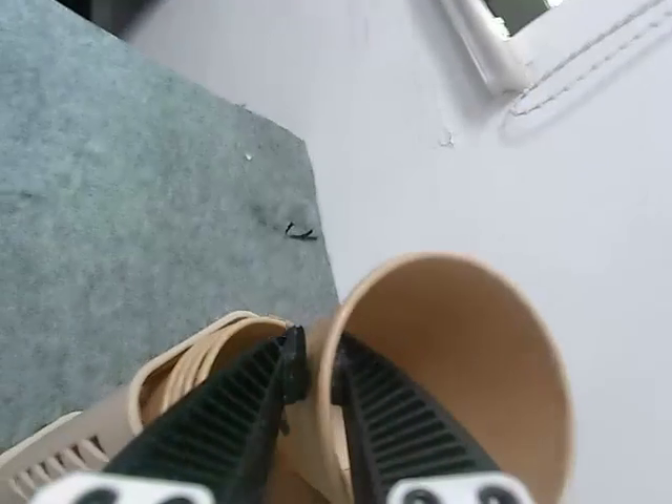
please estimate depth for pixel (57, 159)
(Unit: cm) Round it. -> 33 cm.
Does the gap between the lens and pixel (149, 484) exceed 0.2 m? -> no
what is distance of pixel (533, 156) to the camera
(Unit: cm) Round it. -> It's about 40 cm away.
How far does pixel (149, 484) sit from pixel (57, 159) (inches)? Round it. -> Around 13 in, point to point.
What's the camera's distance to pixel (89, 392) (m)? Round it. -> 0.28 m, roughly.
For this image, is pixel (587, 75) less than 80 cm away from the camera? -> yes
